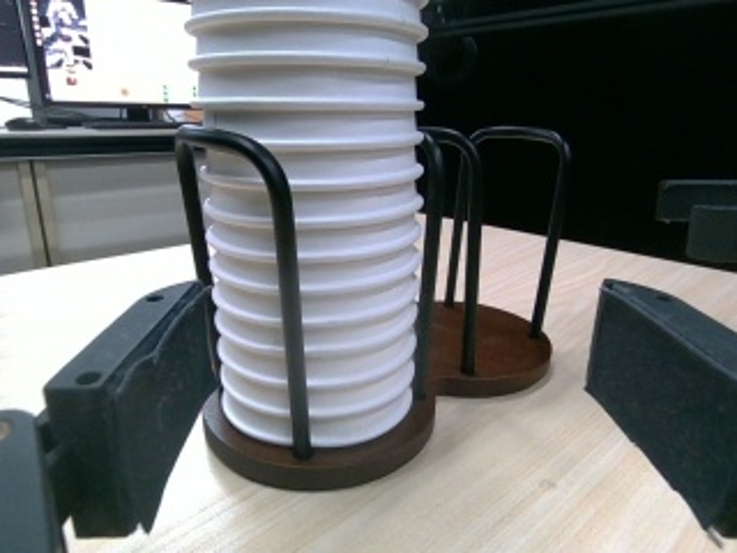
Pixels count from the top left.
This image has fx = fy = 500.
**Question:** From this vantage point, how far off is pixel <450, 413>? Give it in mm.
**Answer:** approximately 239 millimeters

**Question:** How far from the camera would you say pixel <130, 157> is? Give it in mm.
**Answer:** approximately 1396 millimeters

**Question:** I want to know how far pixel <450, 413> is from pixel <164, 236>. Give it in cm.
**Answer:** approximately 146.2 centimeters

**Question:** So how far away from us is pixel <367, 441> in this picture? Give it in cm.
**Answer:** approximately 19.8 centimeters

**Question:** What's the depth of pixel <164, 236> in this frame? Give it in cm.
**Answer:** approximately 152.2 centimeters

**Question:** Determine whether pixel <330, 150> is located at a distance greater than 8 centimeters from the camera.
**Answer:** yes

